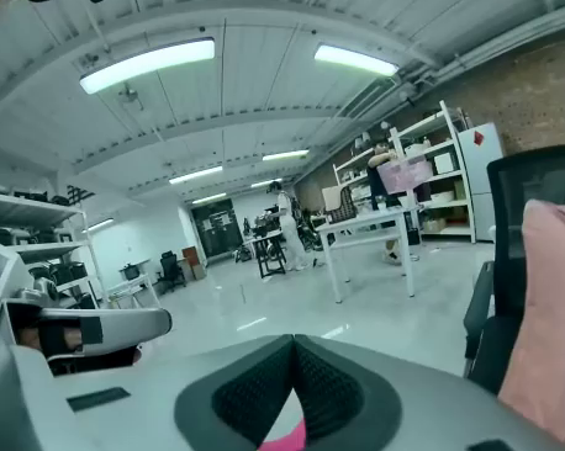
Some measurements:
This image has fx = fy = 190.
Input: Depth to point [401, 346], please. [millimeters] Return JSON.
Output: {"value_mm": 868}
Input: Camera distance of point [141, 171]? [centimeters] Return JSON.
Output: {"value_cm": 357.2}
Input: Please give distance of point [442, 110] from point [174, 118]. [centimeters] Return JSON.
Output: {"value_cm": 378.5}
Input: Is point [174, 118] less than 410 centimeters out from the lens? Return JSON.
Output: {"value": true}
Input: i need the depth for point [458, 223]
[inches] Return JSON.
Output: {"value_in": 89.4}
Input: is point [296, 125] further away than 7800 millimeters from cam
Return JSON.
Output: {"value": false}
